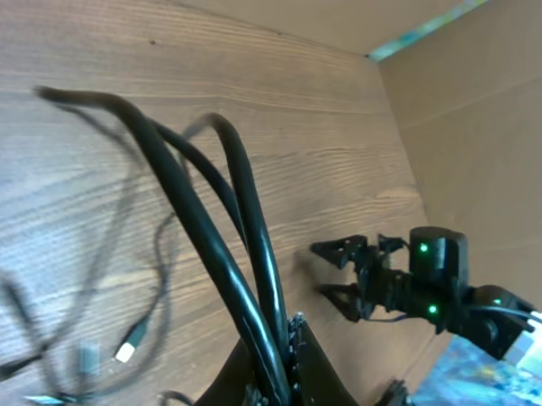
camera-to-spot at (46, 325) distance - 35.2cm.
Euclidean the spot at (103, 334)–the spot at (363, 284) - 33.6cm.
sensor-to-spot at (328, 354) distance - 60.8cm.
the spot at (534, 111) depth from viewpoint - 81.3cm.
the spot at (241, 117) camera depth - 60.5cm.
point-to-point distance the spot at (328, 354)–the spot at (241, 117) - 41.9cm.
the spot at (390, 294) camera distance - 50.5cm.
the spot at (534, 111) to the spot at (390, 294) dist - 63.4cm.
